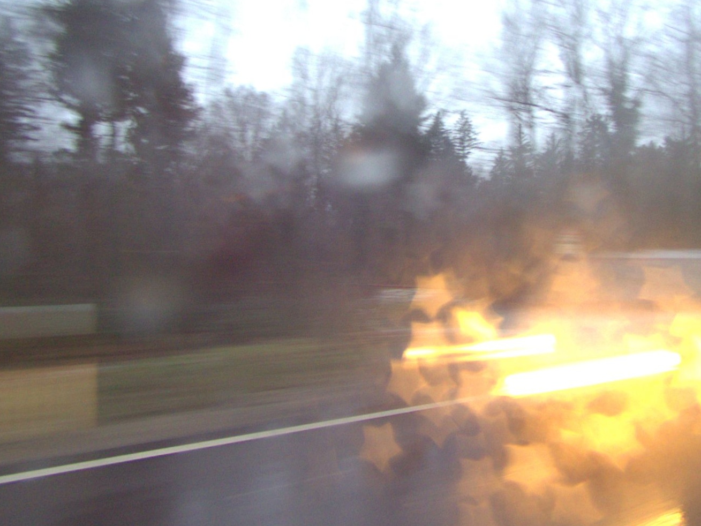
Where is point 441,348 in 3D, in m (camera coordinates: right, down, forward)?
(1.55, 1.39, 8.95)

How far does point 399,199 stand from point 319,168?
93.8 feet

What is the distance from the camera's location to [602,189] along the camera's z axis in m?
28.8

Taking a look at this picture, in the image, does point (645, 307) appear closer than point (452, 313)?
Yes

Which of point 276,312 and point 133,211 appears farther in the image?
point 133,211

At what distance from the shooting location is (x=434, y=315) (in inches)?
657

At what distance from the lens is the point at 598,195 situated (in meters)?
29.0

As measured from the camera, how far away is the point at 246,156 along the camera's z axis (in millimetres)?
15702

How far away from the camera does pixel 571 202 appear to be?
2146 centimetres

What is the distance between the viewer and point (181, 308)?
988 centimetres

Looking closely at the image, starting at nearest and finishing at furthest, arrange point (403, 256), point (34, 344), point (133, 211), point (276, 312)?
point (34, 344), point (276, 312), point (133, 211), point (403, 256)

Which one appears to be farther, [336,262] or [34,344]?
[336,262]

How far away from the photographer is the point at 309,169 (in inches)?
686

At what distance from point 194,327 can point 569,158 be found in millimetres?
17893

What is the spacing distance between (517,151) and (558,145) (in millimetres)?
1920

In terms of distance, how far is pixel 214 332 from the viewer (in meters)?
9.80

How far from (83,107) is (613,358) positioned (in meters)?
21.3

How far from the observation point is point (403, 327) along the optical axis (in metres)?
13.0

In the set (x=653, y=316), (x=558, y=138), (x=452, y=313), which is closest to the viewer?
(x=653, y=316)

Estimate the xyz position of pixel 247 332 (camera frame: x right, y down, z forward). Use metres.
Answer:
(-1.88, 1.23, 9.84)

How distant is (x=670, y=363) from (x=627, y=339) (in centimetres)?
39

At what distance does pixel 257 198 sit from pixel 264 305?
4.50 meters

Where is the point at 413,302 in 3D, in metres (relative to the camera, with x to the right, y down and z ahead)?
(2.45, 1.49, 20.46)
